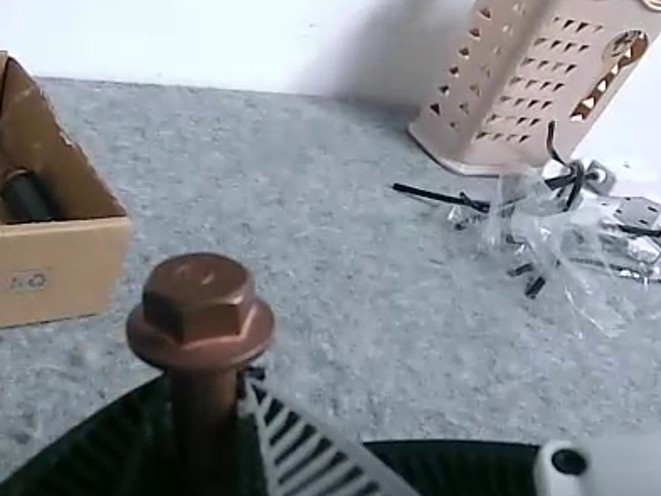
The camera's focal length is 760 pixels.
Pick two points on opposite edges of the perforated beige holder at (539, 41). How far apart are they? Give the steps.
Actual size ≈ 12.9 cm
Opposite edges: (462, 33), (604, 106)
Apparent size = √((604 − 462)² + (106 − 33)²) = 160 px
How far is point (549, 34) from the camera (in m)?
0.554
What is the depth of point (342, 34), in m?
0.599
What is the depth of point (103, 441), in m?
0.114
